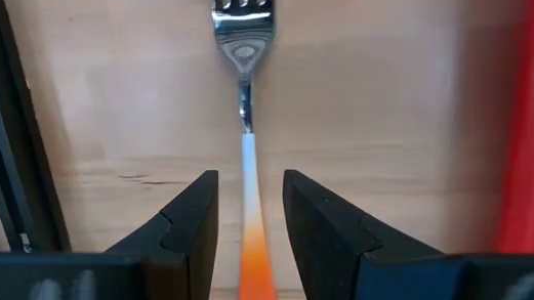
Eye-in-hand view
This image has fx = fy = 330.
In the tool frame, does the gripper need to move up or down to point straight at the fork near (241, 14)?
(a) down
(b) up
(b) up
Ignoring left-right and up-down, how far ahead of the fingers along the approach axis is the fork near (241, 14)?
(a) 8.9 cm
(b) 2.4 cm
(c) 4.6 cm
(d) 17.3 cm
(c) 4.6 cm
